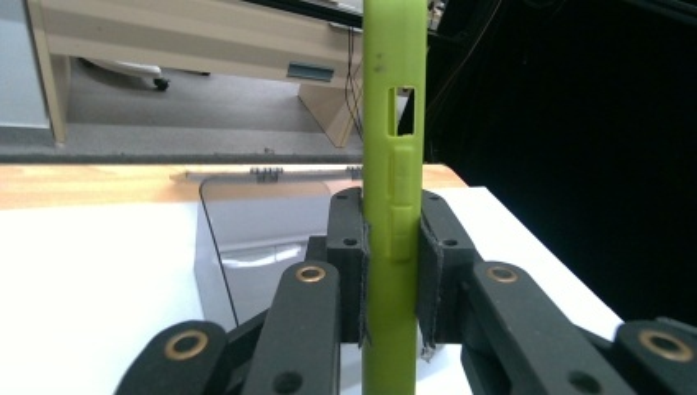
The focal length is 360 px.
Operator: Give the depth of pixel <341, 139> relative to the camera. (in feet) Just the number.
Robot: 6.2
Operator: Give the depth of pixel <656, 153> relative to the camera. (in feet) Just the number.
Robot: 3.4
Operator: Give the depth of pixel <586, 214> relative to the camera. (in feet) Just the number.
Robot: 4.0
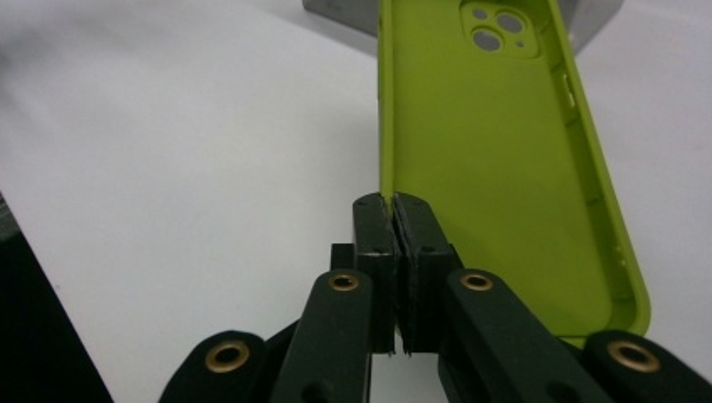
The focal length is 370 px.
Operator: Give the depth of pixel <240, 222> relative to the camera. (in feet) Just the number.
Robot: 0.6
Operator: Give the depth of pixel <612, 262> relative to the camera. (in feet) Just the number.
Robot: 0.3
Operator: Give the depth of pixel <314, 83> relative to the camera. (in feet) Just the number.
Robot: 0.9
